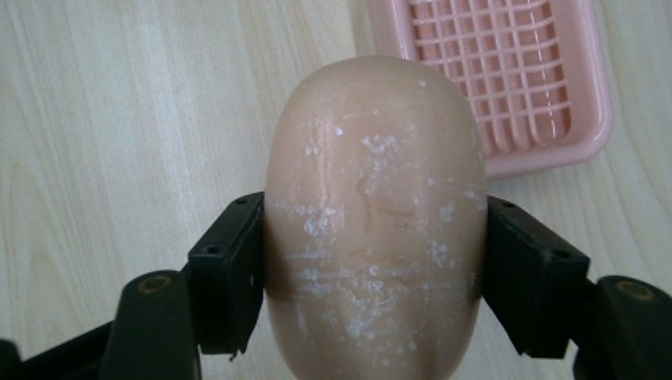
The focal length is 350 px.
(1) I'd like the distance from the camera to point <262, 51>. I need it in centimeters. Number only.
Solution: 17.1
(2) Along the viewing direction, how far away is point <84, 21>, in centimeters? Number only.
Solution: 16.8
(3) depth from camera for point <75, 228>
I need it in centimeters. Number only.
Solution: 16.4
(4) What distance separates point <286, 314> from the camera, in centimeters? Number only.
Solution: 7.7
(5) What's the range from the camera to point <327, 279>, in centimeters? Number only.
Solution: 7.0
(6) camera to point <328, 201> distance pls
I need it in centimeters. Number only.
Solution: 7.0
(7) I'd like the distance from the camera to point <351, 336>. I need it in centimeters. Number only.
Solution: 6.9
